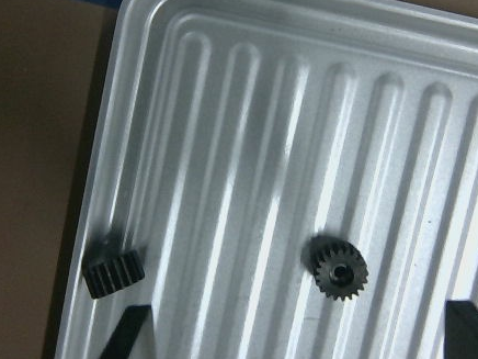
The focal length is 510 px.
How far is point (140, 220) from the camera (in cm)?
21.3
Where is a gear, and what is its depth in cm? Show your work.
Pixel: (340, 271)
Edges: (340, 240), (340, 296)
Apparent size = 296 - 240 = 56 px
True size ≈ 2.2 cm
Depth = focal length · true size / apparent size = 510 · 2.2 / 56 = 20.0 cm
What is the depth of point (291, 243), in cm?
21.6
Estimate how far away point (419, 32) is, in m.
0.21
